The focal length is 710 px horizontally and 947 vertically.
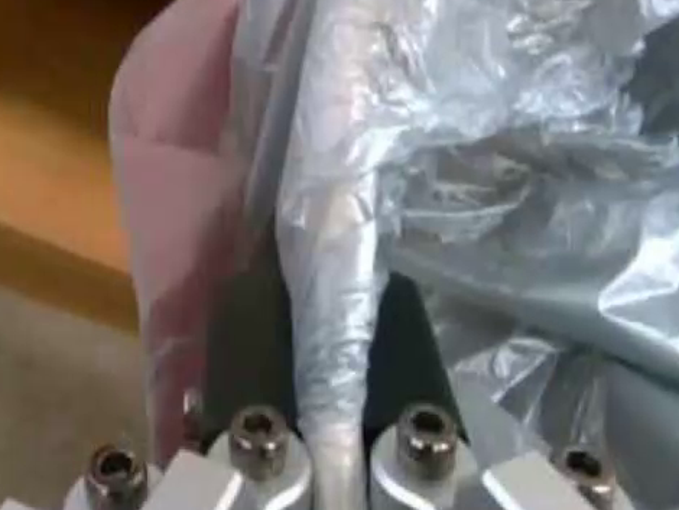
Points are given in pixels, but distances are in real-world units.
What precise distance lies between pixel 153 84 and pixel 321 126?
0.055 m

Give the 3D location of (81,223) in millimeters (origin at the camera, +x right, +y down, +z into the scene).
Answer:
(-160, -15, 424)

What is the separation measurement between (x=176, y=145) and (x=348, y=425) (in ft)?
0.217

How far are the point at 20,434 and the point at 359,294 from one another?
1.223ft

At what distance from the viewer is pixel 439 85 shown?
0.119m

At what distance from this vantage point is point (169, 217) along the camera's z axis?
0.144 m

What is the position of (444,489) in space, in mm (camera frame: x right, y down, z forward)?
(13, 23, 95)

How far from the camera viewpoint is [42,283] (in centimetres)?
44.3

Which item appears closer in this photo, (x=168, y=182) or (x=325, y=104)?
(x=325, y=104)

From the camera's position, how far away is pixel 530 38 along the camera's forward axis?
0.129 m

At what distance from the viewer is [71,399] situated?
441mm

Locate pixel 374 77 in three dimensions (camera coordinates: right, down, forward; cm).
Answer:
(0.5, -2.1, 11.2)

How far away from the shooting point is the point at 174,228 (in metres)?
0.143

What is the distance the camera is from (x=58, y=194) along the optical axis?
1.390 feet

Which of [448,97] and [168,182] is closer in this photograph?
[448,97]

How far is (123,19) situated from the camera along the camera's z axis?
0.526m

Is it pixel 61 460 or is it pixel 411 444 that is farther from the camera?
pixel 61 460

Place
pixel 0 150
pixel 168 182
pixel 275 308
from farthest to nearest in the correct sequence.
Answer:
pixel 0 150, pixel 168 182, pixel 275 308

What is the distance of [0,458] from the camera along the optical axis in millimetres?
403

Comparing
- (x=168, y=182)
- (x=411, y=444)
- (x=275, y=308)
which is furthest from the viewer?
(x=168, y=182)

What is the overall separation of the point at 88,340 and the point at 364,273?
39.6 centimetres

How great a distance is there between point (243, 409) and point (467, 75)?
0.057 m
